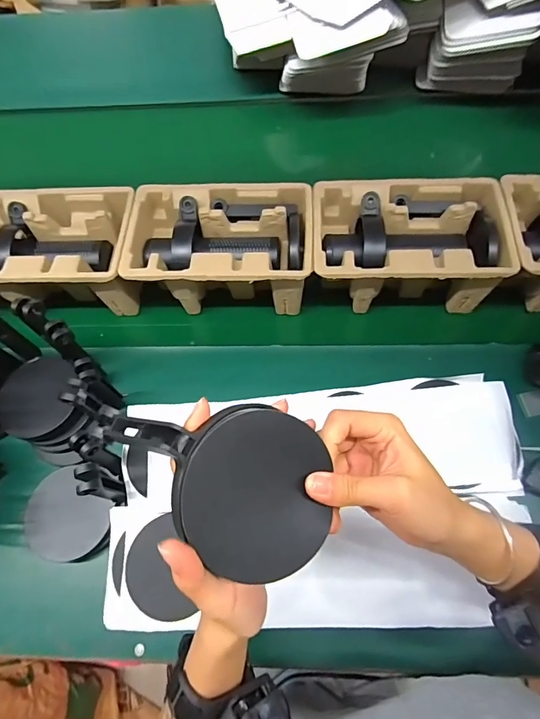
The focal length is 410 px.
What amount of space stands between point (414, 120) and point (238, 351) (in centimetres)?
87.6

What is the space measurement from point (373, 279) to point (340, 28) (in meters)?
0.470

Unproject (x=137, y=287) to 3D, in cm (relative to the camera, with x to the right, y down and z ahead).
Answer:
(-18.6, -10.2, 57.9)

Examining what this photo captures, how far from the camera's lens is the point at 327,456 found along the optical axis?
259 mm

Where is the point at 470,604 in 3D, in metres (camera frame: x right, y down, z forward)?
(0.183, 0.223, 0.376)

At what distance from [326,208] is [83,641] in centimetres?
56.1

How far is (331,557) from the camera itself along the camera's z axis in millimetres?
412

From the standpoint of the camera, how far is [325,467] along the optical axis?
258 millimetres

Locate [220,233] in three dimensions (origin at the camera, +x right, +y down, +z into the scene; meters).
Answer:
(-0.065, -0.167, 0.545)

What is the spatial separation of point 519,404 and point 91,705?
0.988 metres

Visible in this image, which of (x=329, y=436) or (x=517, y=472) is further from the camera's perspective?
(x=517, y=472)

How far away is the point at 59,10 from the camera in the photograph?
53.66 inches

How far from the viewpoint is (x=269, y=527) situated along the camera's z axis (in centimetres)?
24.3

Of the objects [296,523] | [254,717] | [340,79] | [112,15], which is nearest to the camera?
[296,523]

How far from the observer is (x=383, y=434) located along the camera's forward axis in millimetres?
273

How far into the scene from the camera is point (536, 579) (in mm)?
292

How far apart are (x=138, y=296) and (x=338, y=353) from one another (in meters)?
0.291

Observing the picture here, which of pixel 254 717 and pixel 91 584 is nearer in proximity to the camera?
pixel 254 717

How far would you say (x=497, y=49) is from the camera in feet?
2.172

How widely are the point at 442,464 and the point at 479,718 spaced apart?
234 millimetres

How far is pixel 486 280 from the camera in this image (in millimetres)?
473

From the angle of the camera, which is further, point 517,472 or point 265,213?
point 265,213

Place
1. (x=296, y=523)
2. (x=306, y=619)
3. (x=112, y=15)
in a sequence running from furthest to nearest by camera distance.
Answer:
1. (x=112, y=15)
2. (x=306, y=619)
3. (x=296, y=523)
